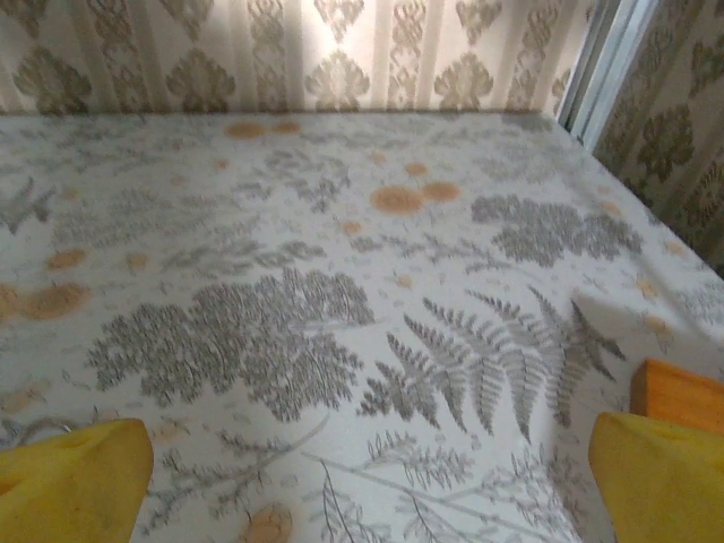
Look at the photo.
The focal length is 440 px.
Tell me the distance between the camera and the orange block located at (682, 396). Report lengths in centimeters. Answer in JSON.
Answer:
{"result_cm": 21.1}
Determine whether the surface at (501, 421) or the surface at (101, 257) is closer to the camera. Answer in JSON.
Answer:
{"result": "surface at (501, 421)"}
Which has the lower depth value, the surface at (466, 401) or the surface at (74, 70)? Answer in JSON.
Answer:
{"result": "surface at (466, 401)"}
